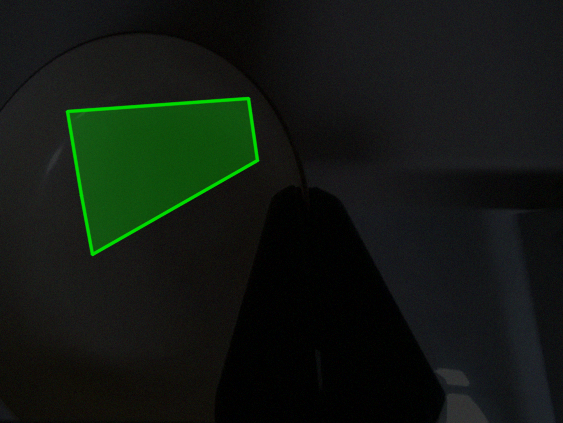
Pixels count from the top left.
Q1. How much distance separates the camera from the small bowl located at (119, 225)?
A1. Its depth is about 17.8 cm.

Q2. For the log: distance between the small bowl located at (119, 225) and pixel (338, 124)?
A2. Around 11.0 cm.

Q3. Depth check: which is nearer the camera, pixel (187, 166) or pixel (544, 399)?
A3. Pixel (187, 166) is the nearer one.

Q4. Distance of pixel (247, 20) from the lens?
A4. Looks like 19.2 cm.

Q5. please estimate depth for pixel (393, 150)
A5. Maybe 17.8 cm.

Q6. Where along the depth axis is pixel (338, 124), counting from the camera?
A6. Somewhere near 18.4 cm.

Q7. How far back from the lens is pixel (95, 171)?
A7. Around 17.7 cm.

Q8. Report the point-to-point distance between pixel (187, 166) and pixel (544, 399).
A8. About 58.7 cm, straight-line.

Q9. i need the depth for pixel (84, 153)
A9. I'd estimate 17.7 cm.

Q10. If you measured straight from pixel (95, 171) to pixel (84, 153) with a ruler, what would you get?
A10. Around 1.0 cm, point to point.

